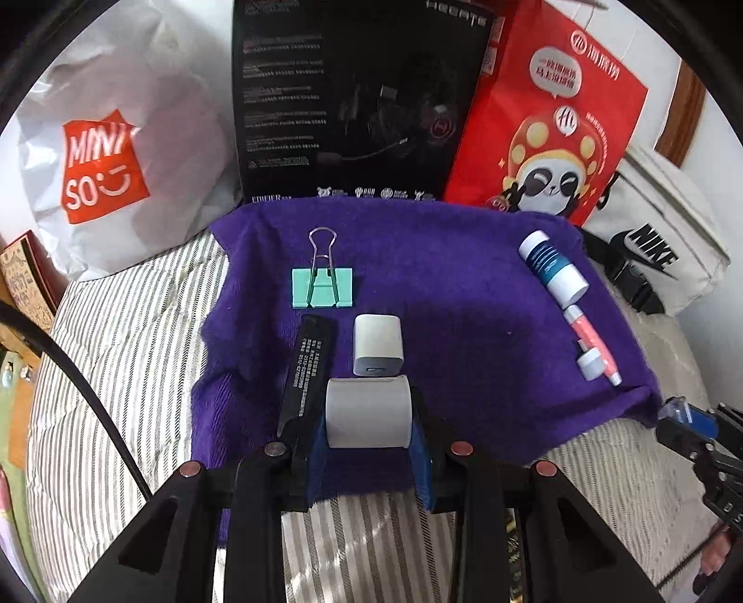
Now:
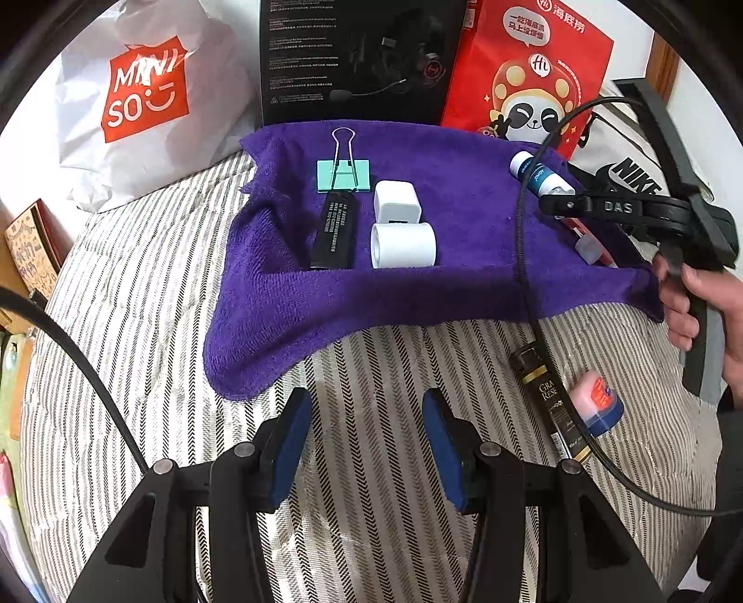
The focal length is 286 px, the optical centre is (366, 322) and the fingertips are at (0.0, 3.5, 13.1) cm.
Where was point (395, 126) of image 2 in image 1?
[391, 207]
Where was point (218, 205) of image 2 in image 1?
[189, 307]
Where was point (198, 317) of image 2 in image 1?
[175, 460]
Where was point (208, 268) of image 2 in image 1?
[181, 401]
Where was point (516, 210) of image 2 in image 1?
[519, 316]
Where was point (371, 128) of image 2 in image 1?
[362, 210]
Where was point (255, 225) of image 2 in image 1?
[216, 393]
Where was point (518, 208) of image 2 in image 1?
[522, 312]
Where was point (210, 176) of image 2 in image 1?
[184, 259]
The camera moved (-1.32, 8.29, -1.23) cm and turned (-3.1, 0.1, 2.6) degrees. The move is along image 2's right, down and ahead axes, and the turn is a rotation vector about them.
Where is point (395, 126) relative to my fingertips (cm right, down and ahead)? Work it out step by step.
Match in image 1: (391, 207)
Lens distortion: too large to triangulate
Depth: about 23.5 cm
Right of the camera: about 2.9 cm
Down from the camera: about -19.5 cm
Offset = (right, down, depth) - fingertips = (2.9, -19.5, 23.5) - (0.0, 3.5, 13.1) = (2.9, -23.0, 10.4) cm
Would the fingertips close on that exact spot? no
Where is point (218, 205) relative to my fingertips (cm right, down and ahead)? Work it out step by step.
Match in image 1: (189, 307)
Lens distortion: too large to triangulate
Depth: about 20.2 cm
Right of the camera: about -12.5 cm
Down from the camera: about -9.8 cm
Offset = (right, down, depth) - fingertips = (-12.5, -9.8, 20.2) - (0.0, 3.5, 13.1) = (-12.5, -13.3, 7.1) cm
Would the fingertips close on that exact spot? no
